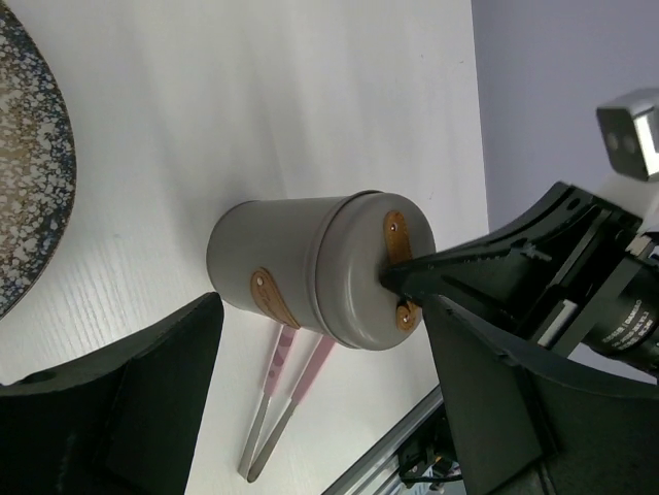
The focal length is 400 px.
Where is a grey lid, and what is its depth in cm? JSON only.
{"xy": [357, 308], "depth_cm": 24.0}
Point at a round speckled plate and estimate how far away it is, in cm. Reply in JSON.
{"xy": [37, 157], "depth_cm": 25.4}
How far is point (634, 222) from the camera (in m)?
0.20
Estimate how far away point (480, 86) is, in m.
0.71
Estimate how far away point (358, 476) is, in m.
0.51
